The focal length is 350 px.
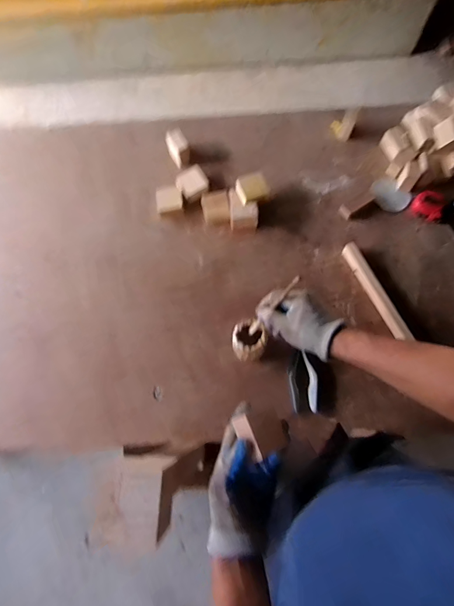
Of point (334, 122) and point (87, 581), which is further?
point (87, 581)

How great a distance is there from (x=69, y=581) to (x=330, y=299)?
1.382 meters

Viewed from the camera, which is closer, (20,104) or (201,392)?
(201,392)

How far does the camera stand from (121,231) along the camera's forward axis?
0.837 m

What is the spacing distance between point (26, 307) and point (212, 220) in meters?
0.471

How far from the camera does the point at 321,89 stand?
6.139 feet

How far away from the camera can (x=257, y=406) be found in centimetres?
68.9

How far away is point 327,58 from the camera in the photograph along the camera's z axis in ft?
5.813

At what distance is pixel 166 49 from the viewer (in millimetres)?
1772

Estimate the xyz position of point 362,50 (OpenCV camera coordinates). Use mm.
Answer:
(674, -1254, 1726)

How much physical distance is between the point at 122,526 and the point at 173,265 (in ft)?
1.671

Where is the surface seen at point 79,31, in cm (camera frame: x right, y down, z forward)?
(-71.5, -131.5, 168.5)

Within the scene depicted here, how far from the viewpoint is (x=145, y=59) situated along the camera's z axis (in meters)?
1.810

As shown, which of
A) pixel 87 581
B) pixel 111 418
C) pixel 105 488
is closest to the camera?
pixel 105 488

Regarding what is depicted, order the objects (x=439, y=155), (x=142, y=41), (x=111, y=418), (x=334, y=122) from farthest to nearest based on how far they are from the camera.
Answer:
(x=142, y=41)
(x=334, y=122)
(x=439, y=155)
(x=111, y=418)

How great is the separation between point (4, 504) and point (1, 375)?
0.979m

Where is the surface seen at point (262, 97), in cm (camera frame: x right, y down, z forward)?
(19.5, -111.5, 188.3)

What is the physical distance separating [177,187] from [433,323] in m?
0.656

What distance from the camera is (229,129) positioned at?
902 mm

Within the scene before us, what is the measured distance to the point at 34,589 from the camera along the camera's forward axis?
50.28 inches

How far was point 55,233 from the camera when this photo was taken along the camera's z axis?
0.835 m

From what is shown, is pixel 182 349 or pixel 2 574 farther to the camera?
pixel 2 574

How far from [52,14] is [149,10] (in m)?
0.448
